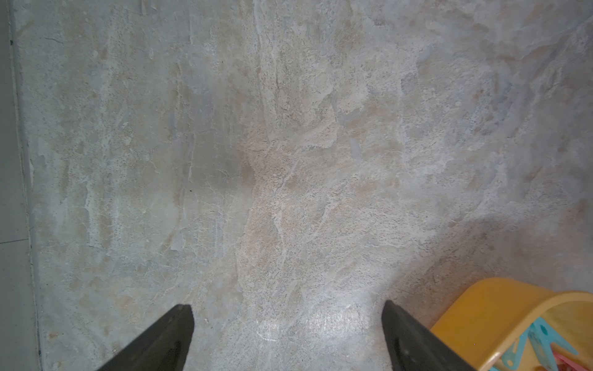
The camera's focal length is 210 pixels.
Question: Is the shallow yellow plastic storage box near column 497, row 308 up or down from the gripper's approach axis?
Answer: down

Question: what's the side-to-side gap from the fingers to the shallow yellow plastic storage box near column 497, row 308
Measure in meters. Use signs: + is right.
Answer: +0.162

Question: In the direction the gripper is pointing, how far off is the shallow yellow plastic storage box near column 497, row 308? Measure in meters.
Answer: 0.043

